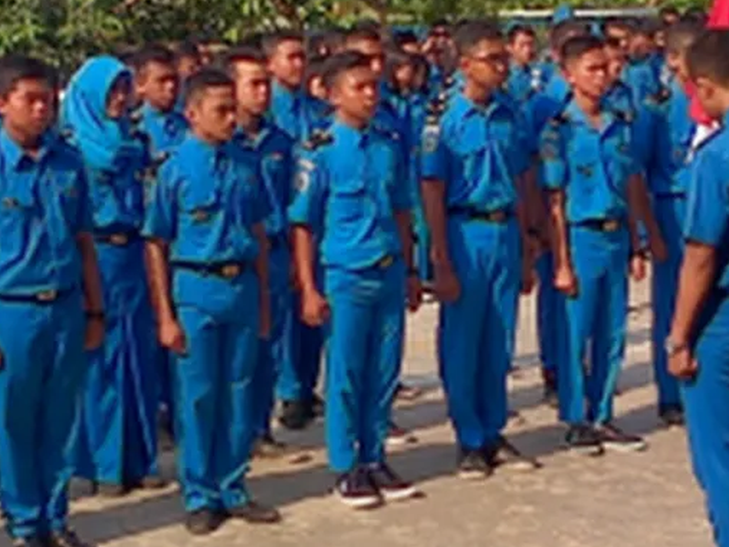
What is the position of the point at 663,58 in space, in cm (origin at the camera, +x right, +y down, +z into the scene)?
(169, -122, 1014)

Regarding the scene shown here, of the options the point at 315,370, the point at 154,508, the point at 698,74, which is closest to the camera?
the point at 698,74

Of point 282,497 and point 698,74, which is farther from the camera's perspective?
point 282,497

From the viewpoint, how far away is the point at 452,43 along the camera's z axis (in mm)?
8569

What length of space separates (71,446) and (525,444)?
1.99 m

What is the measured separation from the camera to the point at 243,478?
19.9 ft

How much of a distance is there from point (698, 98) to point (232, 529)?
82.1 inches

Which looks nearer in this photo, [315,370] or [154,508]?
[154,508]

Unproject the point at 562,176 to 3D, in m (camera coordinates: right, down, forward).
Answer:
(0.74, -0.36, 6.73)

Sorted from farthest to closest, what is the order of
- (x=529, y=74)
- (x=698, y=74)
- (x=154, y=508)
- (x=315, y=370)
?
(x=529, y=74) > (x=315, y=370) > (x=154, y=508) > (x=698, y=74)

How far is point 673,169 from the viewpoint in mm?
7433

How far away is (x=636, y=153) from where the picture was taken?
23.3 ft

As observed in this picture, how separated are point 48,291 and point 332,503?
53.5 inches

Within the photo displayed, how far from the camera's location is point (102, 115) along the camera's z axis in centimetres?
645

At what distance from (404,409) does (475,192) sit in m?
1.55

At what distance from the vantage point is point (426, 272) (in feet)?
25.0

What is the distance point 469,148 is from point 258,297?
0.98 m

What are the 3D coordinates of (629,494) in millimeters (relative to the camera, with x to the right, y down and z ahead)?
(905, 755, 6160)

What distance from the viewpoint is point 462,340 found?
6.31 m

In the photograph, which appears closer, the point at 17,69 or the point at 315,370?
the point at 17,69

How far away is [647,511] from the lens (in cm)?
596

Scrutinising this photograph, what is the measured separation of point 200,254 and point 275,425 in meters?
1.87

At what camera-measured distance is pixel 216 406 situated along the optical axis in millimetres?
5809
